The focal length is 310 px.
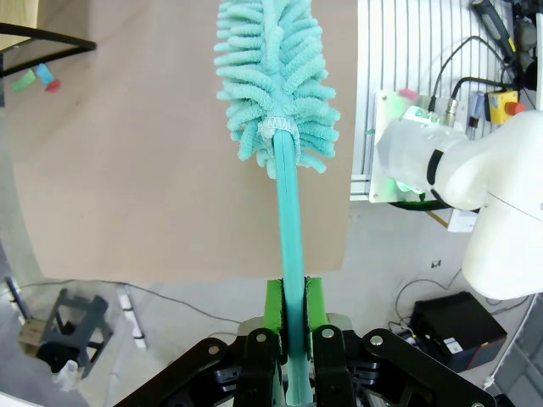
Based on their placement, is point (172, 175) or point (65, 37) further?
point (172, 175)

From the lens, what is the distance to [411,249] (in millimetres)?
1599

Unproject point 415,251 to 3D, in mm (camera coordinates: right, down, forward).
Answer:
(781, 239, 1606)

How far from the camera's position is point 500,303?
197.4 centimetres

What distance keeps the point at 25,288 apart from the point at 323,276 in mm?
1904

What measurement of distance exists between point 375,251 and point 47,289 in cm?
197.1

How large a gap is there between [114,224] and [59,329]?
1615 millimetres

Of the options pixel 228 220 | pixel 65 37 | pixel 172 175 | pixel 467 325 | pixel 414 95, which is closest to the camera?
pixel 65 37

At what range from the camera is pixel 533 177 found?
0.260m

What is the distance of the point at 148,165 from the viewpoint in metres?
0.438

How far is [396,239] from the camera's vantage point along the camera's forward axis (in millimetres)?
1560

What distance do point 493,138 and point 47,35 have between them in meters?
0.557

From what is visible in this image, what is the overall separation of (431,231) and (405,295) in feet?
1.428

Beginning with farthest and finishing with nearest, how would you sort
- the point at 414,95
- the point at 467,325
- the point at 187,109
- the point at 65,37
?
the point at 467,325 > the point at 414,95 > the point at 187,109 > the point at 65,37

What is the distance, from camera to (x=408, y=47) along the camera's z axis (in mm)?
540

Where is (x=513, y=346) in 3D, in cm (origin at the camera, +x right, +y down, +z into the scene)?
(255.7, 148.1, 236.4)

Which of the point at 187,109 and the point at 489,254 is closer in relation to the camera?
the point at 489,254

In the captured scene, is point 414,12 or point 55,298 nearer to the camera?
point 414,12

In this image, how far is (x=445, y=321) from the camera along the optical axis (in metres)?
1.568

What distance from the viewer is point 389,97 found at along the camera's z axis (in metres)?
0.569

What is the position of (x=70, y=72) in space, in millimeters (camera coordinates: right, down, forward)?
(-316, -210, 366)

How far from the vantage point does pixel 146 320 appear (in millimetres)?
1622

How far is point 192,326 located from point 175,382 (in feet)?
5.788
